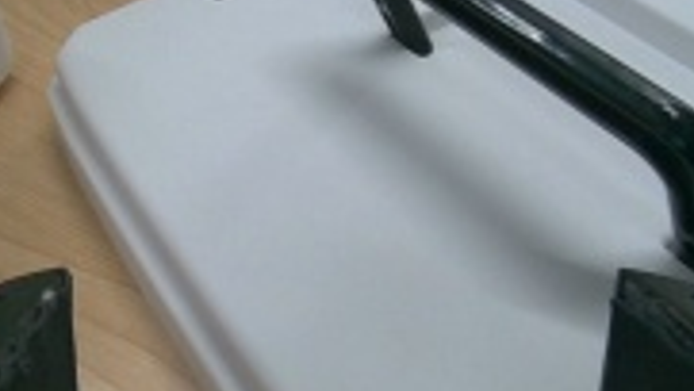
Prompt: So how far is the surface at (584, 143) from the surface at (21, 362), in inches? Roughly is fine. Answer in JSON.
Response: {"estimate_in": 6}

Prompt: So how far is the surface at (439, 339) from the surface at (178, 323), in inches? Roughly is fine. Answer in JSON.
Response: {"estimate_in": 2}

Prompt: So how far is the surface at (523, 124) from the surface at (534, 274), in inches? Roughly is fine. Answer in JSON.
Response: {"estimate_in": 2}

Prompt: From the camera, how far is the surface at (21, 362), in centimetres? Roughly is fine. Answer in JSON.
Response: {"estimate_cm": 8}

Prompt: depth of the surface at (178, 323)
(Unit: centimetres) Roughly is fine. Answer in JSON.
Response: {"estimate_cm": 17}

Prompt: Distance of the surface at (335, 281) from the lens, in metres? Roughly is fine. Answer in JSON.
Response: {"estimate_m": 0.17}

